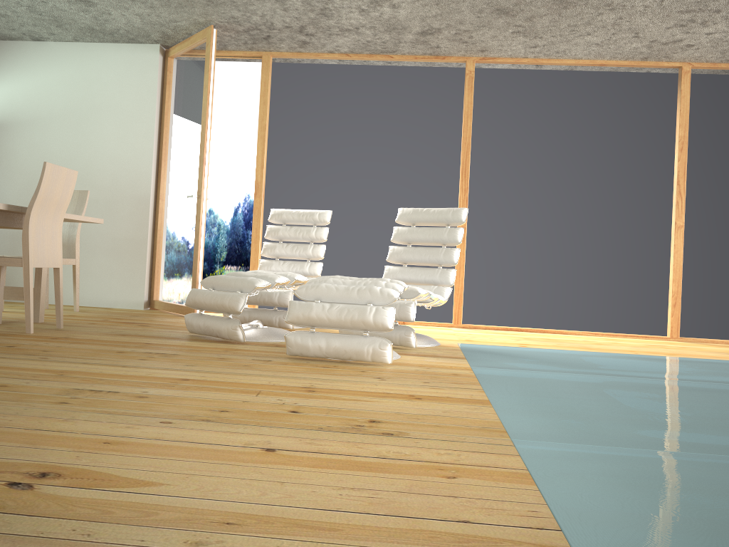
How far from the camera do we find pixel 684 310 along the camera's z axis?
18.1ft

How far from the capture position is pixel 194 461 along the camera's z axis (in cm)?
153

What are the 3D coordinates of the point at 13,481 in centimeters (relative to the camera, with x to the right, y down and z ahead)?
(-74, 48, 134)

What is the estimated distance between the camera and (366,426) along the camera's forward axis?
1.95m

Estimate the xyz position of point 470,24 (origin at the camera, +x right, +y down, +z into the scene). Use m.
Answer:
(0.83, -1.81, 4.97)

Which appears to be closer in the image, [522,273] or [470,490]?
[470,490]

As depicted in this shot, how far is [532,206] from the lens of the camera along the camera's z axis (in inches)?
222

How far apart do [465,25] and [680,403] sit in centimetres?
344

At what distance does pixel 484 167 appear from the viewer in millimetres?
5696

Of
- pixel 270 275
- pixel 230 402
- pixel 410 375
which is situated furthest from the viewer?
pixel 270 275

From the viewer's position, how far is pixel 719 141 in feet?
18.1

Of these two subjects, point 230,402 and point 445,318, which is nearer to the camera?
point 230,402

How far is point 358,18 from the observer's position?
16.3ft

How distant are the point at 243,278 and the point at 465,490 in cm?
269

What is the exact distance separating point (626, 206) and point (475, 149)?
1.42m

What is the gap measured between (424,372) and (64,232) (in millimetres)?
3589

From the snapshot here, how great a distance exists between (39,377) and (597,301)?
4.57m

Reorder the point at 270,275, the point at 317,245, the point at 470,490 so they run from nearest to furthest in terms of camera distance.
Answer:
the point at 470,490, the point at 270,275, the point at 317,245

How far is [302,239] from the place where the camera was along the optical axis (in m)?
5.36

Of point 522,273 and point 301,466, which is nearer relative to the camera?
point 301,466

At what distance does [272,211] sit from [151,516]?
4414 mm

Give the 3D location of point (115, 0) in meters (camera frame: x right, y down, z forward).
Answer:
(-1.92, -1.96, 4.87)

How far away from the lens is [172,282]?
5560 mm
